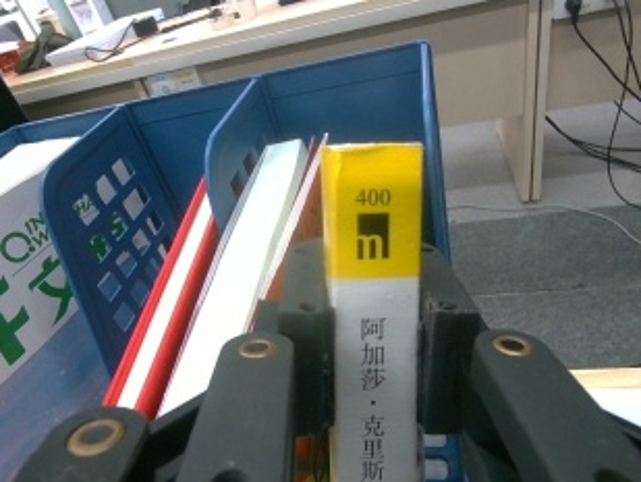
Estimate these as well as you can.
The camera is separated from the spot at pixel (353, 158) by 2.9 inches.
The camera is separated from the spot at pixel (202, 212) by 7.3 inches.
The camera is separated from the spot at pixel (162, 404) by 4.8 inches.
The camera is separated from the spot at pixel (384, 244) by 3.0 inches.
The camera is separated from the spot at pixel (513, 227) by 59.0 inches.
